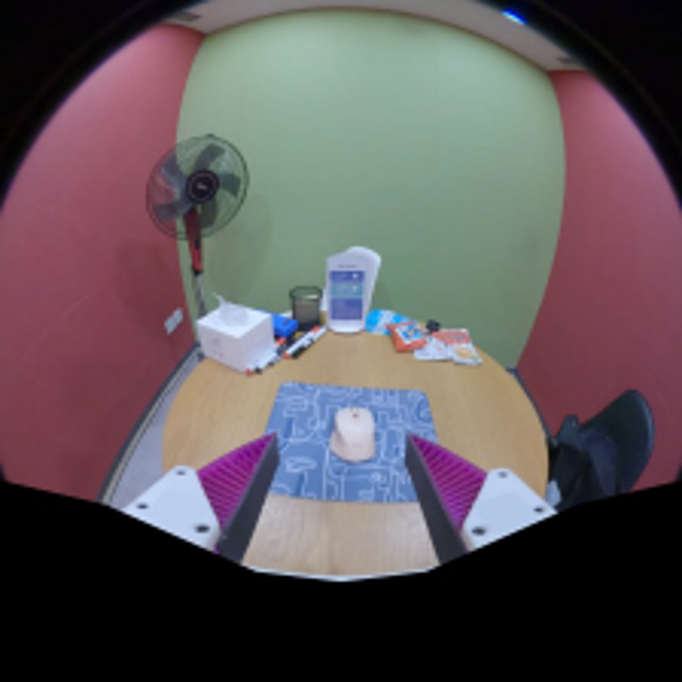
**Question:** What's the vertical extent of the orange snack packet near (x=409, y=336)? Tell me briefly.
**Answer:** Its top is 3.0cm up.

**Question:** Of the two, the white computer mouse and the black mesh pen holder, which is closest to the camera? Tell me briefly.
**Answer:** Looks like the white computer mouse.

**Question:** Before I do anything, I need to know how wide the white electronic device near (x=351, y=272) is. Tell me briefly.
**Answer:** It measures about 10.9cm.

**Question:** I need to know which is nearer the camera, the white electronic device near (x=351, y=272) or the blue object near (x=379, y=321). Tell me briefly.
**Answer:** It looks like the white electronic device is nearer.

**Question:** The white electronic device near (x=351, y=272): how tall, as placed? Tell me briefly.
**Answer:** It's 19.8cm tall.

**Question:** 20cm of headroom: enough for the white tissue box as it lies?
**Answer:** yes

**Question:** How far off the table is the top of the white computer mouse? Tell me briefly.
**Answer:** Its top is 4.3cm up.

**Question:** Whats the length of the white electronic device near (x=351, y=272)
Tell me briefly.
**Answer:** About 21.0cm, I think.

